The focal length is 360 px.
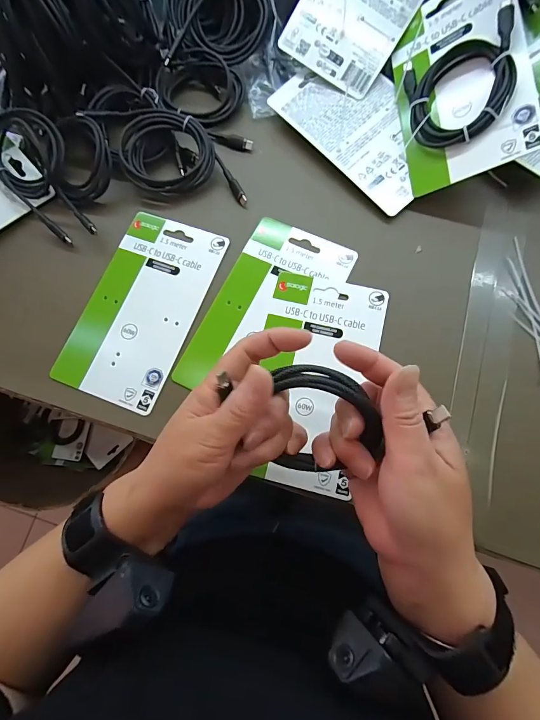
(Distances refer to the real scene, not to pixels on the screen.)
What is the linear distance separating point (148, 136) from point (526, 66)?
1.089 feet

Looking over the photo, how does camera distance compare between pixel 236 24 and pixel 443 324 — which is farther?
pixel 236 24

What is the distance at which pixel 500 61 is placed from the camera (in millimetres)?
285

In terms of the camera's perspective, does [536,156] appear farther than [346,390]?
Yes

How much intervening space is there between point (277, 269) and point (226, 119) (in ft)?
0.604

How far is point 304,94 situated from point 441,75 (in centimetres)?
12.6

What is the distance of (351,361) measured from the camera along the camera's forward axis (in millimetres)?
218

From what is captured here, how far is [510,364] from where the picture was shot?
0.296m

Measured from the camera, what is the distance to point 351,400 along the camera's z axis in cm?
20.9

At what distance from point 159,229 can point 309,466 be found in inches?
10.36

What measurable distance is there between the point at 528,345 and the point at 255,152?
1.027 ft

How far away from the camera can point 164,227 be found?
1.135ft

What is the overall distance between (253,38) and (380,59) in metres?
0.129

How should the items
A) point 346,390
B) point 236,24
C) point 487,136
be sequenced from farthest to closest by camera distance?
point 236,24 → point 487,136 → point 346,390

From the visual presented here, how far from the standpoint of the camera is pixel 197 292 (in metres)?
0.327

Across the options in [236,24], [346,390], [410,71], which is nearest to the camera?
[346,390]

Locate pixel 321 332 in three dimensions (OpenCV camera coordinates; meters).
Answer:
(0.045, -0.024, 0.310)

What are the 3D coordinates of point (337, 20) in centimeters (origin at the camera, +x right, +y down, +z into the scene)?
(6.4, -32.4, 34.0)

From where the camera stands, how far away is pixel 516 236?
1.063 ft

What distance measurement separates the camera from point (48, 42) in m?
0.326

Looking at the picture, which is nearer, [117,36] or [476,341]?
[476,341]

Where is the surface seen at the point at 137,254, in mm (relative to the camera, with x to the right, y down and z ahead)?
(-126, -100, 340)

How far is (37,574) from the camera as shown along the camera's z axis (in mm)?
233
